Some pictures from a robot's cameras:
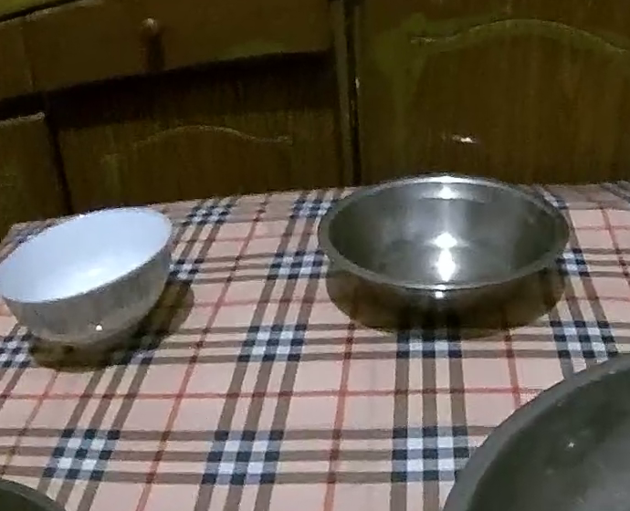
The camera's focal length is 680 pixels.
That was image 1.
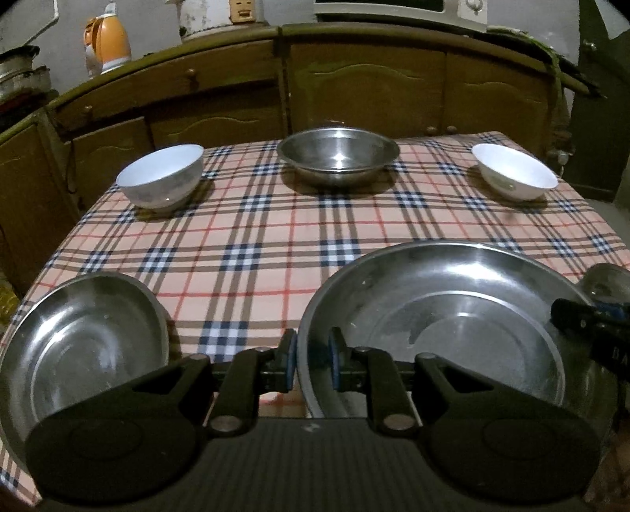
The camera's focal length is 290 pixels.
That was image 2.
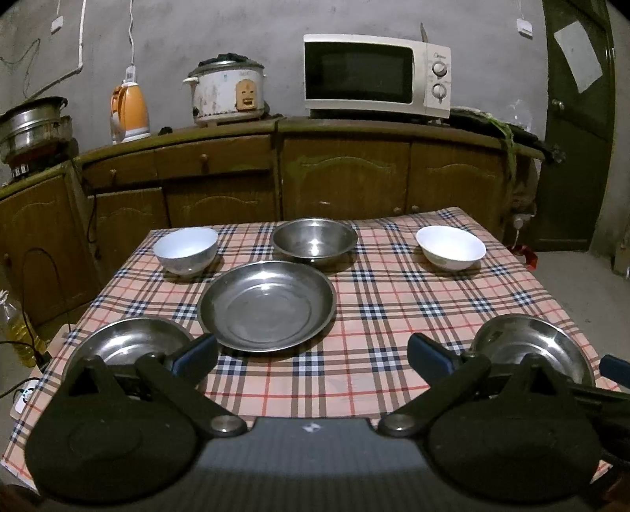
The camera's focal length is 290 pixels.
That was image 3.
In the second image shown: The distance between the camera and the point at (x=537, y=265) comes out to 18.6 centimeters.
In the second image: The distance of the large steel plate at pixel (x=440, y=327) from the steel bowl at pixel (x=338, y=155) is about 32.0 centimeters.
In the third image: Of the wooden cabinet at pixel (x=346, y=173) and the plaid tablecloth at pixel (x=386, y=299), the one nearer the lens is the plaid tablecloth.
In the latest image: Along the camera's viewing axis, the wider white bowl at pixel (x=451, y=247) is 58.6 centimeters out.
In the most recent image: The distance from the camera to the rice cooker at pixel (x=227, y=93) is 81.1 centimeters.
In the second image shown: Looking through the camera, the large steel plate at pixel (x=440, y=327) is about 19.6 centimeters away.
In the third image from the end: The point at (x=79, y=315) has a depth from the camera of 40.5 centimeters.
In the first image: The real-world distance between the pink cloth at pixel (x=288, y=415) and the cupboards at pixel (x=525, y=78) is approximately 49.7 centimeters.
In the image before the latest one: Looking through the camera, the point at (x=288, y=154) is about 38.4 centimeters away.
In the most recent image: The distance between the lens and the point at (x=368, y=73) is 72.1 centimeters.
